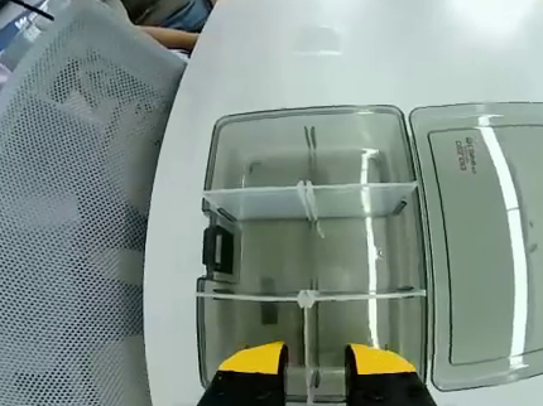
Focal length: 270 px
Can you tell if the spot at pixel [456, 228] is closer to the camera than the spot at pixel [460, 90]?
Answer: Yep.
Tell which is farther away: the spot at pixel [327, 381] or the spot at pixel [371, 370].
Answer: spot at pixel [327, 381]
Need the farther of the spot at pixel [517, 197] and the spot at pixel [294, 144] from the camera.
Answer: spot at pixel [294, 144]
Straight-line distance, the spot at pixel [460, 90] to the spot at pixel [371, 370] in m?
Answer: 0.24
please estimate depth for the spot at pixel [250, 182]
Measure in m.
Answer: 0.19
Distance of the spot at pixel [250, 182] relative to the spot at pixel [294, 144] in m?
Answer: 0.04
